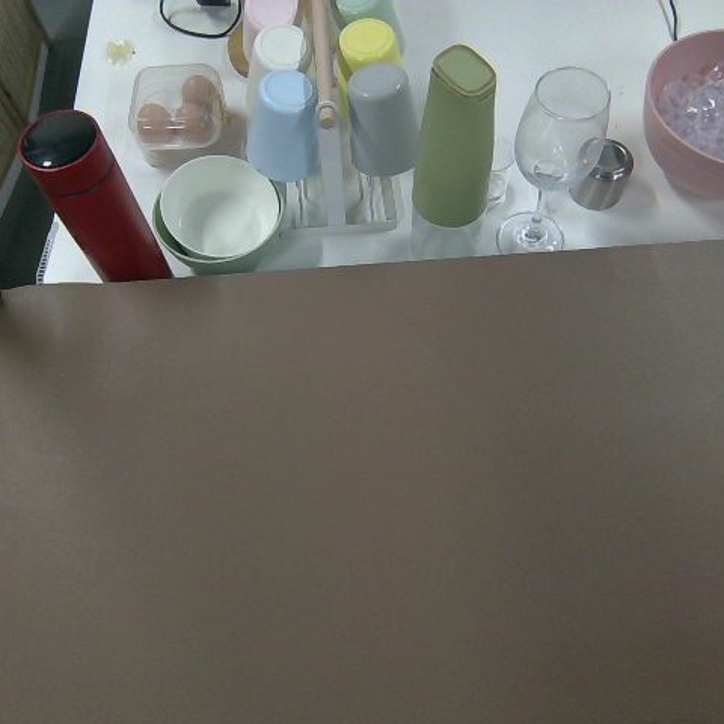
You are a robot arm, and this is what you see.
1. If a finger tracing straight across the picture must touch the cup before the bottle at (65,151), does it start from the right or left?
Right.
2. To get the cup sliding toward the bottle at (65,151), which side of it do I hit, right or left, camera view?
Right.
